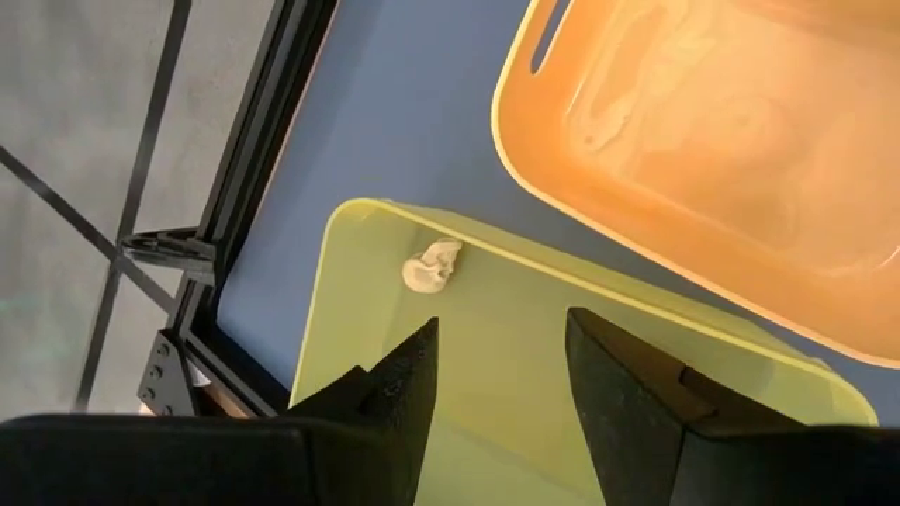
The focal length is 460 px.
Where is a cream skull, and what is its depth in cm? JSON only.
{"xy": [432, 264], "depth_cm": 22.8}
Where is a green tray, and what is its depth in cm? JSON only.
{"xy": [491, 323], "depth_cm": 23.0}
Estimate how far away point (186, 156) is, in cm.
141.6
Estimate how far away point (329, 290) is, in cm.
19.4
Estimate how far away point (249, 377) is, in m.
0.299
